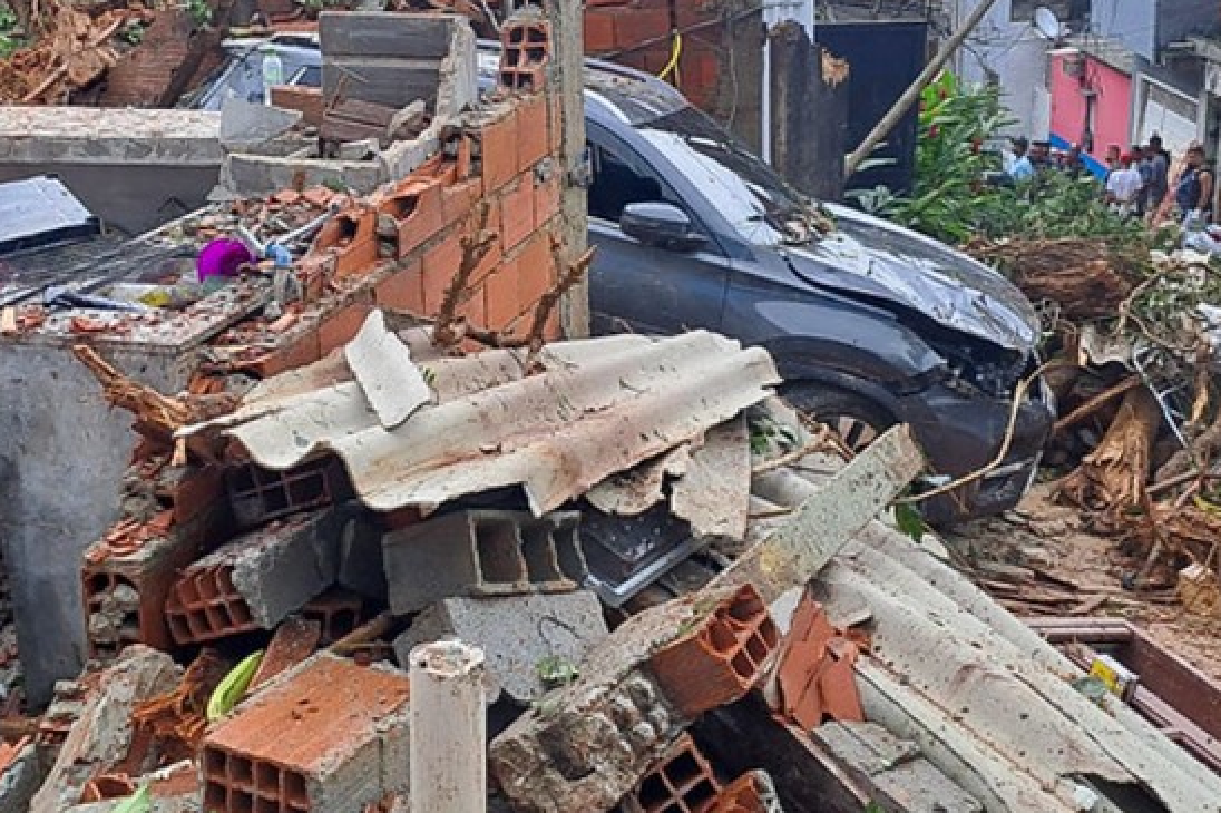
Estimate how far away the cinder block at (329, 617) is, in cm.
334.0
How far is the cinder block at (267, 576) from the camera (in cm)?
329.9
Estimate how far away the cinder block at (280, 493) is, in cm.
351.6
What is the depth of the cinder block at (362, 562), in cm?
338.7
